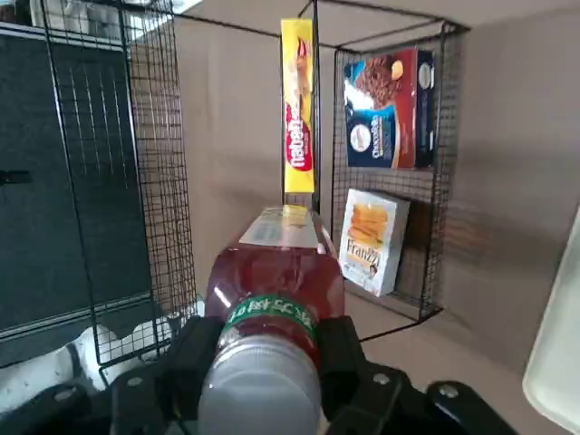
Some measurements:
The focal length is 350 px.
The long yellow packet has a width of 0.033 meters.
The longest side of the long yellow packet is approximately 0.194 meters.
